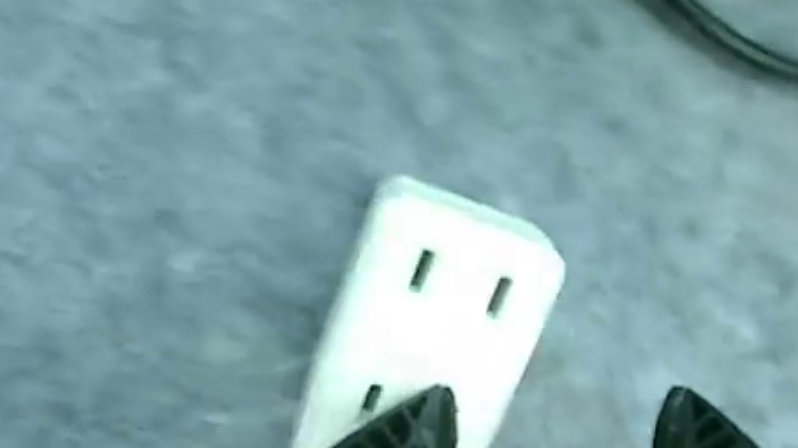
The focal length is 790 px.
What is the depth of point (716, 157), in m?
0.133
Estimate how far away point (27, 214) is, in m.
0.127
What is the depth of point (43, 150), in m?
0.125
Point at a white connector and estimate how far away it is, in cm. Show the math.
Position in the image: (448, 290)
Opposite edges: (330, 318), (515, 387)
Span in the image = sqrt((515 - 330)^2 + (387 - 318)^2) = 197 px
Physical span ≈ 3.1 cm
Distance = focal length * physical span / span in the image = 790 * 3.1 / 197 = 12.4 cm
